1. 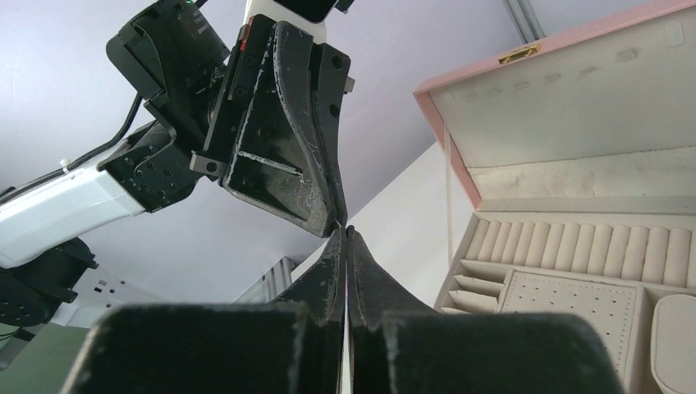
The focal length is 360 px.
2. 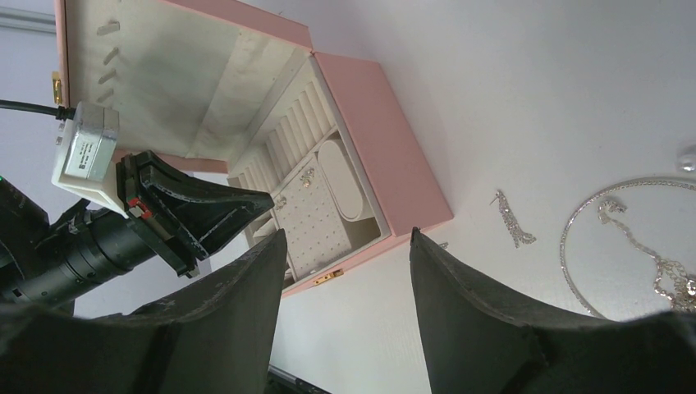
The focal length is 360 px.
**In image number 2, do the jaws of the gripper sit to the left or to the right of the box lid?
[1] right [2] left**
1

